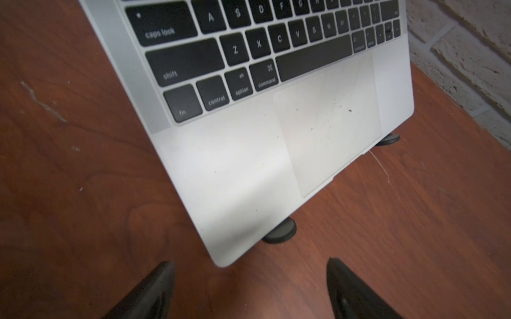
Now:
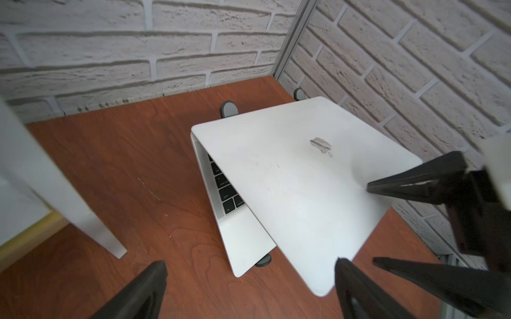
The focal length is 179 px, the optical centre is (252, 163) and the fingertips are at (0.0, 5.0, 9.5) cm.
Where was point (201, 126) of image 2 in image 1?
out of view
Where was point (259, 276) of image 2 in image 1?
[273, 260]
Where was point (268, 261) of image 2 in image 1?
[291, 232]
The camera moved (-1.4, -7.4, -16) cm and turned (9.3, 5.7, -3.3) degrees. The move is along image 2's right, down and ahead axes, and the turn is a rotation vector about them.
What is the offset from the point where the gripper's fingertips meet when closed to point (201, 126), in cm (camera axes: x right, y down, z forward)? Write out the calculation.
In image 1: out of view, so can't triangulate
Estimated depth ≈ 23.5 cm
Right of the camera ≈ -6.6 cm
Down from the camera ≈ -4.5 cm
From the fingertips = (right, down, depth) - fingertips = (-6.6, -4.5, 23.5) - (0.0, 5.0, 9.5) = (-6.6, -9.5, 14.0) cm
Would closing now pinch that exact spot? no
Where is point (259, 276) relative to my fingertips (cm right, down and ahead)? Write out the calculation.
In image 1: (273, 260)
Lens distortion: small, but non-square pixels can throw off triangulation
Estimated depth ≈ 29.2 cm
Right of the camera ≈ 1.2 cm
Down from the camera ≈ 17.1 cm
From the fingertips = (right, down, depth) - fingertips = (1.2, 17.1, 29.2) - (0.0, 5.0, 9.5) = (1.2, 12.1, 19.7) cm
Would closing now pinch that exact spot? no
